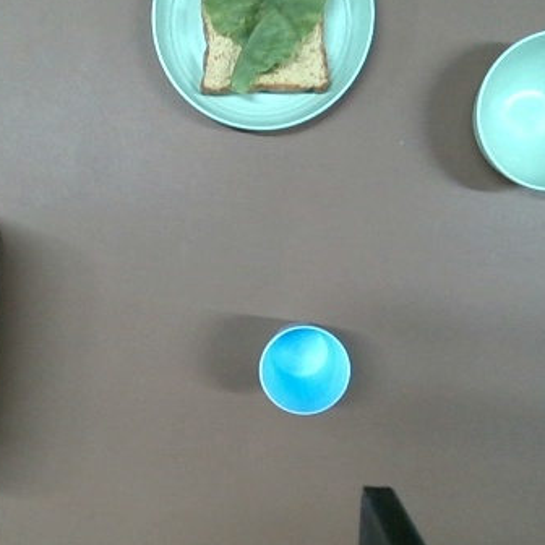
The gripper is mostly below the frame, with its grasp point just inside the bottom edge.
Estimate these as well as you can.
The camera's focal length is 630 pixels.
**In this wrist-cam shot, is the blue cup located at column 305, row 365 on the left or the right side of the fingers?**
right

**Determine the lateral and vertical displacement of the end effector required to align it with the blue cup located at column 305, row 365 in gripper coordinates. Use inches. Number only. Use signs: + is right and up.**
(3.7, -2.2)

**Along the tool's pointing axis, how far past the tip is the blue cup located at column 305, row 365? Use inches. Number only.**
17.0

